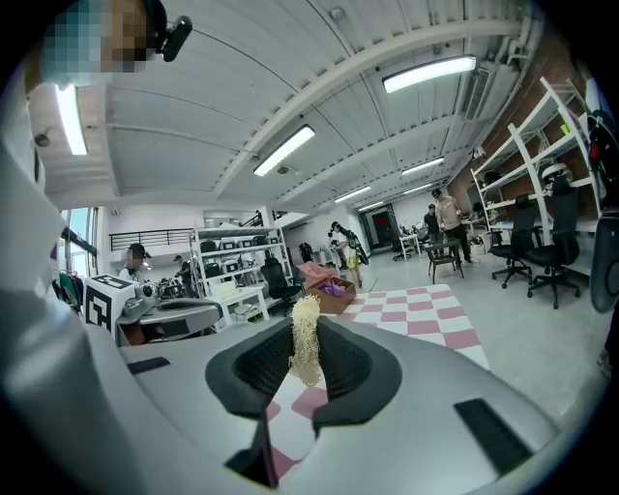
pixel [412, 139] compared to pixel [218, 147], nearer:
pixel [218, 147]
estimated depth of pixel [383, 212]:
5.30 metres
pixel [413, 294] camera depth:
0.50 metres
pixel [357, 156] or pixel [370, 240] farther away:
pixel [370, 240]
